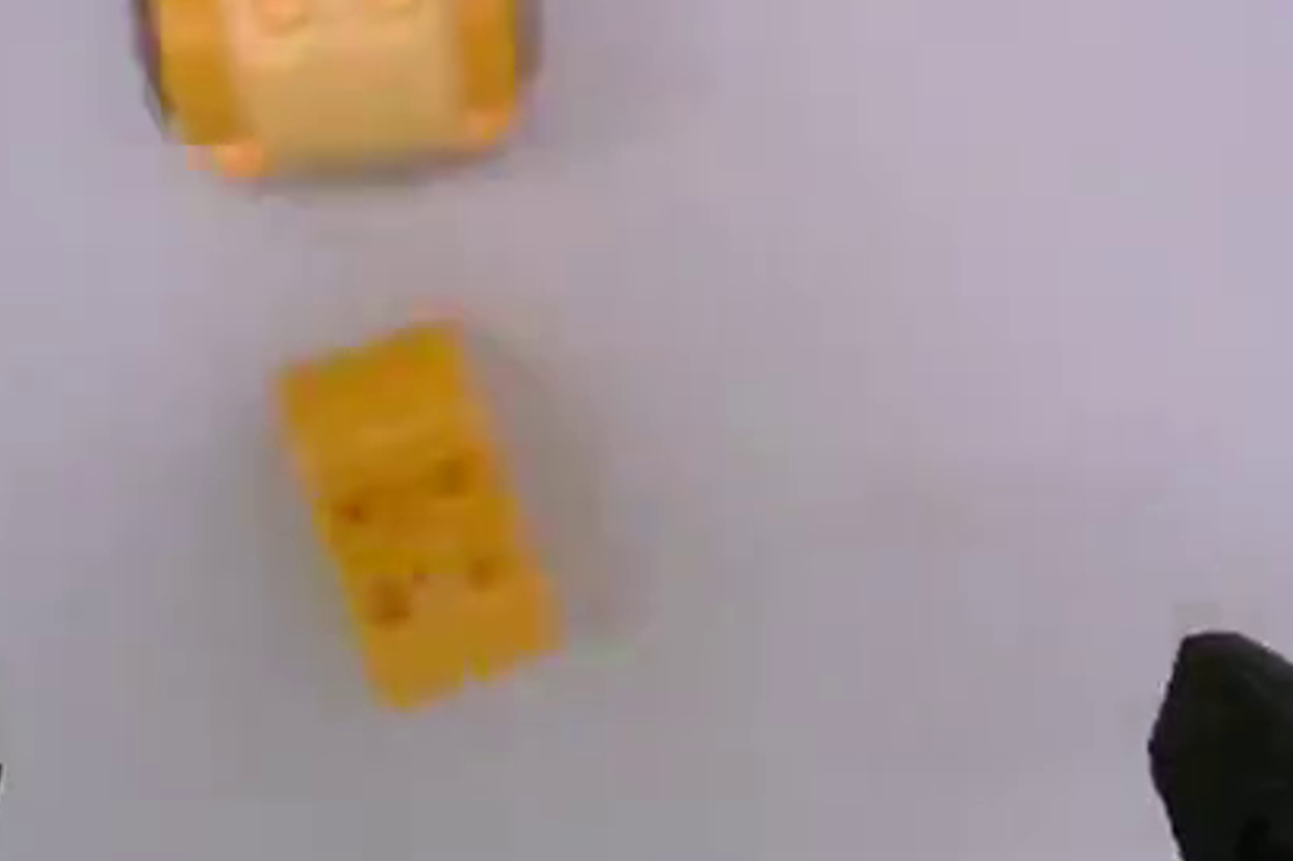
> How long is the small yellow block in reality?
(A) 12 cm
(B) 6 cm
B
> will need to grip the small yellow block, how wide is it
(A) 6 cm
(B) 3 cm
B
